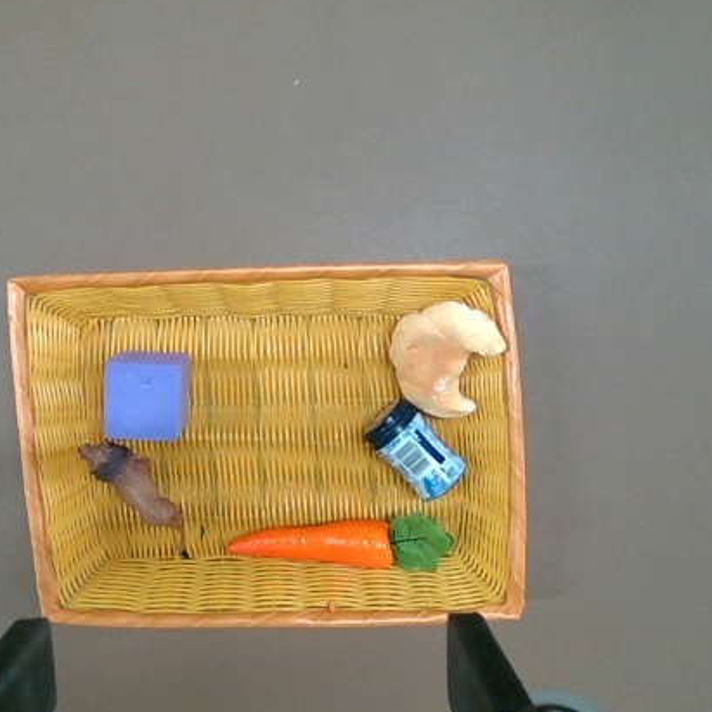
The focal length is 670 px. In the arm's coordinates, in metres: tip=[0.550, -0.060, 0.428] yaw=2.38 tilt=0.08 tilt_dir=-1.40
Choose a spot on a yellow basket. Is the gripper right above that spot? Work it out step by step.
Yellow basket: pixel (260, 617)
Going straight down, the gripper lands at: (312, 416)
Error right in the image: about -0.040 m
Error up in the image: about -0.156 m
Image right, in the arm's axes = (cos(yaw), sin(yaw)) = (cos(2.38), sin(2.38)) = (-0.724, 0.690)
Image up, in the arm's axes = (-sin(yaw), cos(yaw)) = (-0.690, -0.724)
Move = error right * image right + error up * image up = -0.040 * (-0.724, 0.690) + (-0.156) * (-0.690, -0.724) = (0.137, 0.085) m
Target = tip + move = (0.550, -0.060) + (0.137, 0.085) = (0.687, 0.025) m
Distance to move = sqrt(0.137^2 + 0.085^2) = 0.161 m
Lined up (within 0.02 m)? 0.161 >= 0.02, so no
